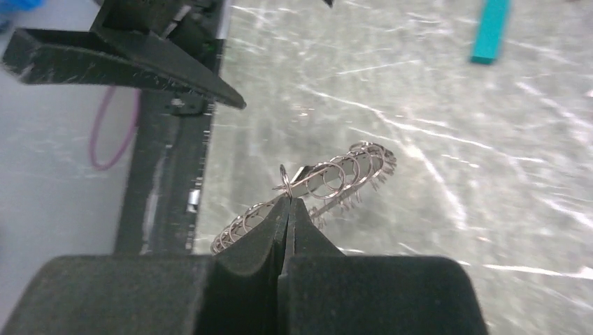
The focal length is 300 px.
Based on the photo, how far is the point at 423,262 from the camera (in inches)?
1.30

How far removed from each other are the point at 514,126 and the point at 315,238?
0.321m

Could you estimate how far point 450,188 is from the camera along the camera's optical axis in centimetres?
32.1

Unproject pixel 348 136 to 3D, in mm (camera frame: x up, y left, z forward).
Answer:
(35, -56, 362)

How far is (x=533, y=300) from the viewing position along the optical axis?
0.927 ft

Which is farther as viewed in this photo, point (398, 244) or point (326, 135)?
point (326, 135)

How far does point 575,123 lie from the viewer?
0.302 metres

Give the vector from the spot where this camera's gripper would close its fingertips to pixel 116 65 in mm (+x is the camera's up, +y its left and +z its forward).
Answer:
(70, 88, 3)

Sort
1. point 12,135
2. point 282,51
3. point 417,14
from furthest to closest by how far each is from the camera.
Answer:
point 12,135 → point 282,51 → point 417,14

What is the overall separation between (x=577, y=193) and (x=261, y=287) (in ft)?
1.200

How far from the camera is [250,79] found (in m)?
0.415

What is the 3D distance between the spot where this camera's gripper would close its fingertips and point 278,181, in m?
0.226

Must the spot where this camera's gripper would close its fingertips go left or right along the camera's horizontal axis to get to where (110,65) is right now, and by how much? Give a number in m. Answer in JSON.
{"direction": "left", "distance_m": 0.090}

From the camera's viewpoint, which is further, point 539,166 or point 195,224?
point 195,224

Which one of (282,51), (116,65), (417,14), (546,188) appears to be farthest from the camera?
(282,51)

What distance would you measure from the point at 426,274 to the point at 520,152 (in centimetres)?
35.1

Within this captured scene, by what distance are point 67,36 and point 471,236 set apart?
353mm

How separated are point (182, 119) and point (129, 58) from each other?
28.5 centimetres

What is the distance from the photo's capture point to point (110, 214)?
0.425m

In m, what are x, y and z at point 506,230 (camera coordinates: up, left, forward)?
(-0.065, -0.204, 0.300)

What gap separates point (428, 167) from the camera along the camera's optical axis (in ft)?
1.088

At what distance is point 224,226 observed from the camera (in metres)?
0.381

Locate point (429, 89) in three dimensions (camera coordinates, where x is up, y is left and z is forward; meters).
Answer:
(0.088, -0.146, 0.348)

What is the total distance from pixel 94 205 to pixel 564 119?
1.947ft

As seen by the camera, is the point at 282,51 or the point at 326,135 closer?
the point at 326,135

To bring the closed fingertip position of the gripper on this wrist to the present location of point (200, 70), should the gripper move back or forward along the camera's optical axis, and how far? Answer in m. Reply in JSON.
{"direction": "forward", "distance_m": 0.054}

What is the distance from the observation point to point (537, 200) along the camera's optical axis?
0.977 ft
